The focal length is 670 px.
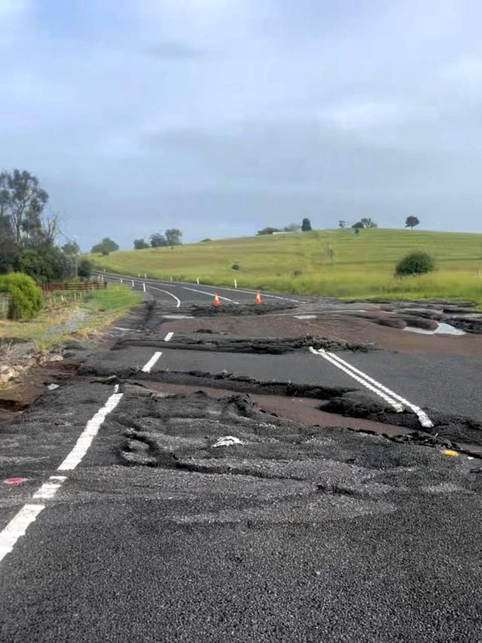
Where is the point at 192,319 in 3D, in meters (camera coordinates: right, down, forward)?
(-1.89, -0.06, 26.14)

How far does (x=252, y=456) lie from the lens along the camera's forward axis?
6.26 metres

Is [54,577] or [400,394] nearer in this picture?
[54,577]

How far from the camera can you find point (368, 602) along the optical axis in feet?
11.3

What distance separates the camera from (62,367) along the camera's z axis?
13.1 m

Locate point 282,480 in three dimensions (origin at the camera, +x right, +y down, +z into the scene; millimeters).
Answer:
(340, 1293, 5484)

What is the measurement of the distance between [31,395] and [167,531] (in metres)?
6.46

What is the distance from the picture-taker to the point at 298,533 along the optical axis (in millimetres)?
4379

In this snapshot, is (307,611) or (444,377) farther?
(444,377)

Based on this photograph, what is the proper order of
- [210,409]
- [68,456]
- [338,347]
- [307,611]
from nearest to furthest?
[307,611], [68,456], [210,409], [338,347]

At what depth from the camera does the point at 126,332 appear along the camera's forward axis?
22609 mm

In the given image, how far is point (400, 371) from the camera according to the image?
12.4 meters

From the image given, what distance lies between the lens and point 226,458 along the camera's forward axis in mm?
6176

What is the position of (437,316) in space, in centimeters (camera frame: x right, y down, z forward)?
(751, -20, 2575)

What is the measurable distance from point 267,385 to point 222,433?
12.3 ft

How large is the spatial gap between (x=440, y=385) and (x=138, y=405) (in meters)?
4.87

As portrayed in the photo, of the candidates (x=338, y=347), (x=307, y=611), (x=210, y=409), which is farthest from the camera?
(x=338, y=347)

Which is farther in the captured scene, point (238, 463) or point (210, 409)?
point (210, 409)

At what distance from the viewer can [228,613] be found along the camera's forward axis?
11.0 ft

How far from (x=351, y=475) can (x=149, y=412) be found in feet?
10.9

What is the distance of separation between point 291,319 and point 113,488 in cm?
1906

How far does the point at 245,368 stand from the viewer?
13234 millimetres

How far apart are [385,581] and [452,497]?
1.59 metres
